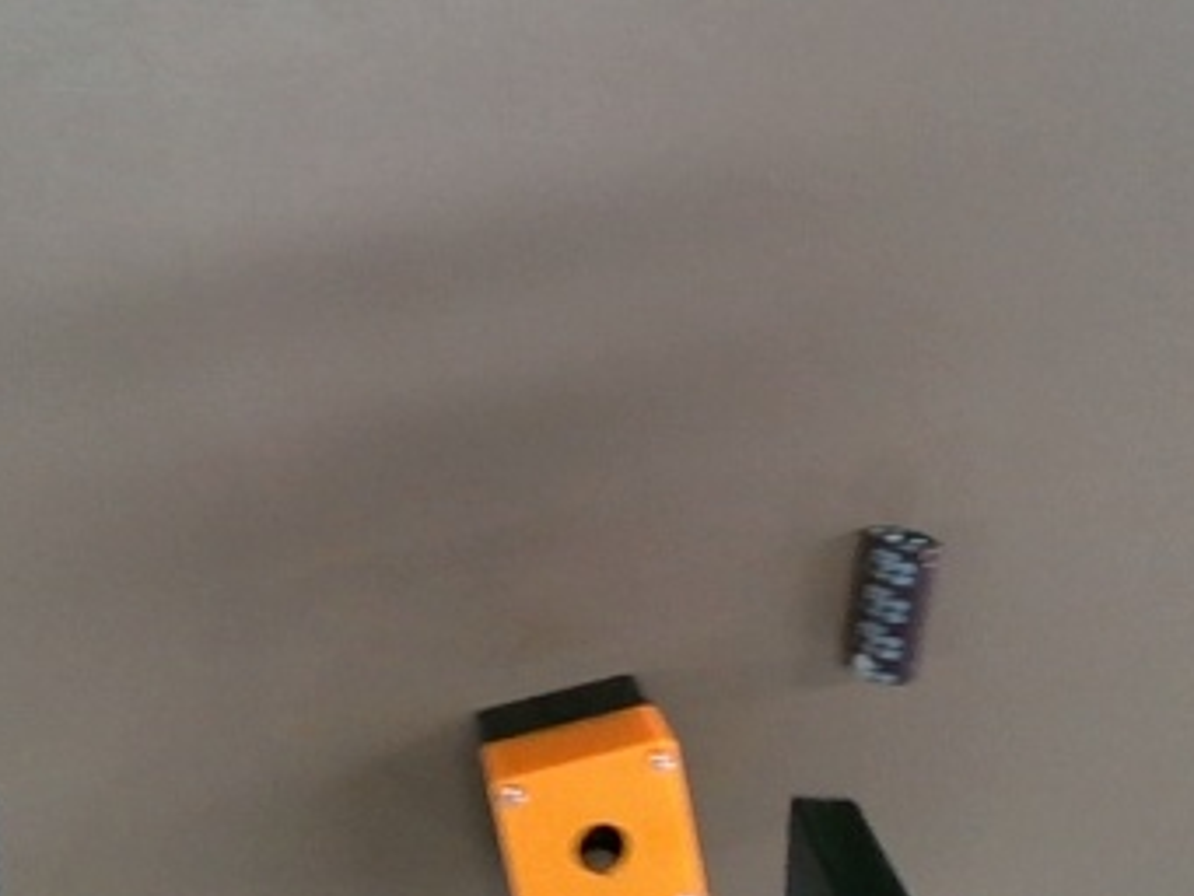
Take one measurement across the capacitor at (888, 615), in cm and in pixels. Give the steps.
Real size: about 6.5 cm
Edge pixels: (879, 680), (901, 527)
Size in pixels = sqrt((901 - 879)^2 + (680 - 527)^2) = 155 px
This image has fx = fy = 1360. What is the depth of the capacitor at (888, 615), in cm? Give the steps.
Depth = focal length * real size / size in pixels = 1360 * 6.5 / 155 = 57.0 cm
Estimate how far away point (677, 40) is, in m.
0.532
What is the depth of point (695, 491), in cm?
56.8
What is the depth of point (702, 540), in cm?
57.3
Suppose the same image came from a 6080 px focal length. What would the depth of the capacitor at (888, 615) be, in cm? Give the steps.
Depth = focal length * real size / size in pixels = 6080 * 6.5 / 155 = 255.0 cm
